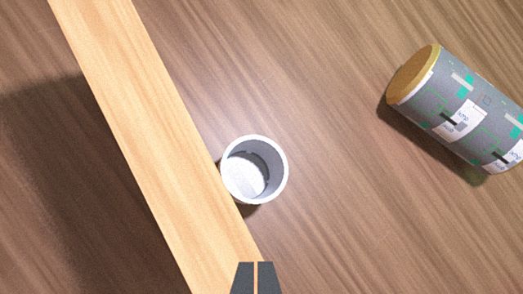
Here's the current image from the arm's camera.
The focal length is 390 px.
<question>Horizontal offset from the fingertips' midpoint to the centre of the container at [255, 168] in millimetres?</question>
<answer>68 millimetres.</answer>
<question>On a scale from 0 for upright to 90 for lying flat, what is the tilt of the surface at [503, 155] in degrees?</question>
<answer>38 degrees.</answer>
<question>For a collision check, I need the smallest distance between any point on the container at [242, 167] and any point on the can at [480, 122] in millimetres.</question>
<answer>121 millimetres.</answer>
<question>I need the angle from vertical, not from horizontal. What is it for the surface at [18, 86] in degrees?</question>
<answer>90 degrees.</answer>
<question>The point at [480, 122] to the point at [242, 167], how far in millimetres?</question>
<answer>204 millimetres.</answer>
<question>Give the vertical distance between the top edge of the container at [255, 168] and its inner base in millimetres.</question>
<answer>40 millimetres.</answer>
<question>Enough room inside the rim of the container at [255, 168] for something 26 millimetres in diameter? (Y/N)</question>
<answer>Y.</answer>
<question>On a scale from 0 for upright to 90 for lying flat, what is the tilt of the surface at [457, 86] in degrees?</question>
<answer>77 degrees.</answer>
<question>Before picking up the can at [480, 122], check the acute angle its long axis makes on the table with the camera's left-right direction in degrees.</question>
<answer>33 degrees.</answer>
